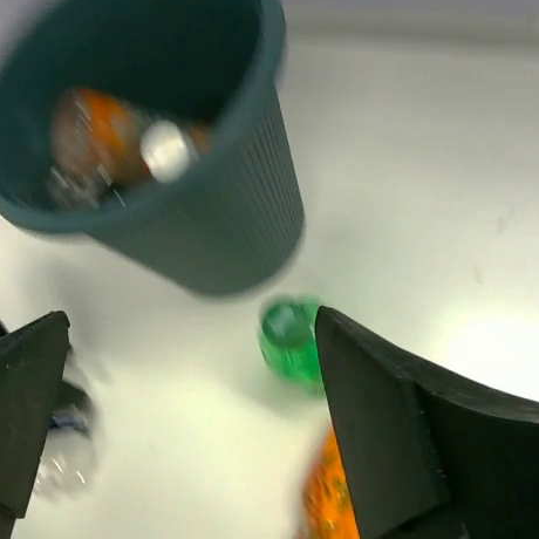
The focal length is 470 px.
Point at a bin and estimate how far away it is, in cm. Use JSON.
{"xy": [188, 47], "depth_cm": 39.0}
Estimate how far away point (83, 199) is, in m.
0.35
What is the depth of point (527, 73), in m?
0.44
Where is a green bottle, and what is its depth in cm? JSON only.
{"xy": [287, 325], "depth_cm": 27.7}
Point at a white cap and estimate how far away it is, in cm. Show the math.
Position in the image: (166, 149)
Edges: (148, 168), (184, 132)
Apparent size = sqrt((184 - 148)^2 + (168 - 132)^2) = 51 px
Real size: about 3.6 cm
Distance from the camera = focal length * real size / apparent size = 470 * 3.6 / 51 = 33.2 cm
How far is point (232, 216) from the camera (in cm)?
31.6
